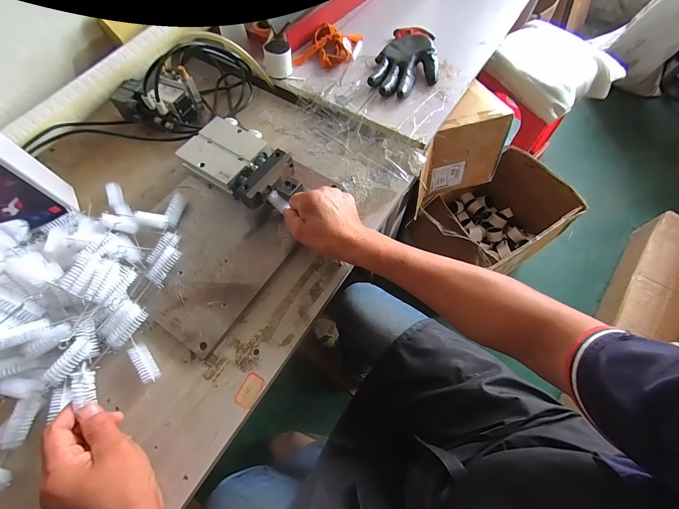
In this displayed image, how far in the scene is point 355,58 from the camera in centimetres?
60.0

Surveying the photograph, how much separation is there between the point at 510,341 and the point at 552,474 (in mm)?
127

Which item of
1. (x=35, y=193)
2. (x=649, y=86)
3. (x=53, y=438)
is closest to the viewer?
(x=53, y=438)

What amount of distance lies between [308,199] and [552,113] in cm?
100.7

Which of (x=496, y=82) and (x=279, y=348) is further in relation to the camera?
(x=496, y=82)

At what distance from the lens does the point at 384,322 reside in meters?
0.517

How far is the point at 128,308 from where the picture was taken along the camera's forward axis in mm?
372

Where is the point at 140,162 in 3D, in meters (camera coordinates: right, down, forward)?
(-0.354, -0.163, 0.525)

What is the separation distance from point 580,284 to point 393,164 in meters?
1.203

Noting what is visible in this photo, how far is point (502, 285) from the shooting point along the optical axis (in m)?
0.320

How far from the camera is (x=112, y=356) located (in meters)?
0.371

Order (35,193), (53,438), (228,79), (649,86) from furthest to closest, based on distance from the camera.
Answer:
1. (649,86)
2. (228,79)
3. (35,193)
4. (53,438)

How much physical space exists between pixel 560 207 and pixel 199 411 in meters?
1.100

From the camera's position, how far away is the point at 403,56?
1.836 ft

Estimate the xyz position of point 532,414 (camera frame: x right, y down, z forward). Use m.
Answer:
(0.276, 0.229, 0.422)

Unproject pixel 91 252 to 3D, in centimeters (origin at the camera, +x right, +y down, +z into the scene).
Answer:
(-31.8, -0.2, 37.8)

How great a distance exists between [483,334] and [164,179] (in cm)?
53.9

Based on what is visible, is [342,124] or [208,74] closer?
[342,124]

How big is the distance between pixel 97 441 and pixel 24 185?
1.155 feet

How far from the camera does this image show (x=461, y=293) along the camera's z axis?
330 mm

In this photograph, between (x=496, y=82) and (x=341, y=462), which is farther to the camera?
(x=496, y=82)

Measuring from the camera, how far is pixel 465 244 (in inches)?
33.19

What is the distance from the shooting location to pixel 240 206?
46.1 cm
